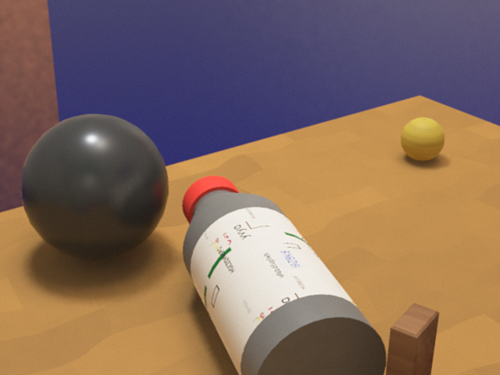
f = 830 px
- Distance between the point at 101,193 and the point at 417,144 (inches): 8.9
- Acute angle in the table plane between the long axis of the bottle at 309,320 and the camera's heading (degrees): 19
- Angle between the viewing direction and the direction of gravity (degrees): 64
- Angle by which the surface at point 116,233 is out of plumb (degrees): 13
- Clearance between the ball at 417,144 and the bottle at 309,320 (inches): 5.8
